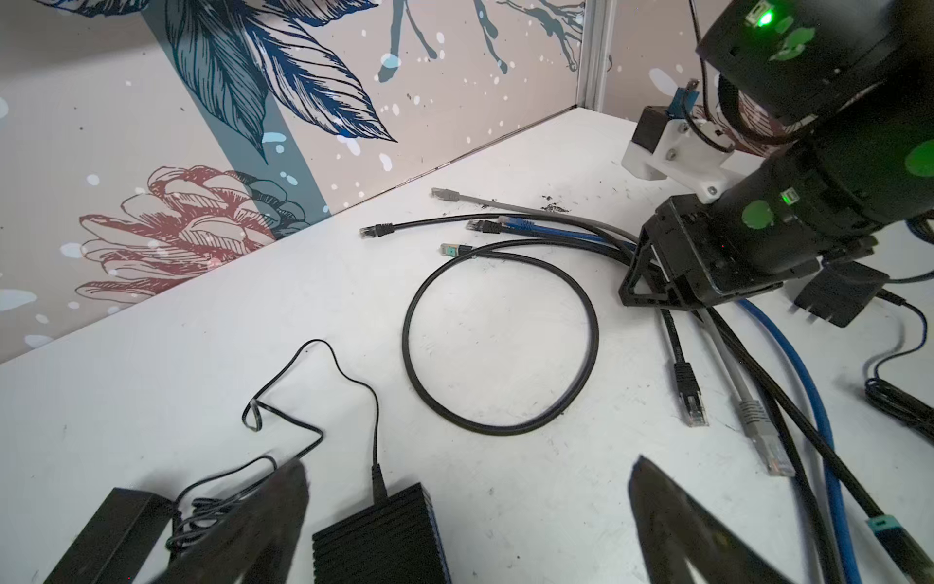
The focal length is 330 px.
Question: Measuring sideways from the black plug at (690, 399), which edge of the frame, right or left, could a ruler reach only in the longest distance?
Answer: left

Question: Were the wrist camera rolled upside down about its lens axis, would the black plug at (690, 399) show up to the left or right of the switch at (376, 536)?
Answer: left

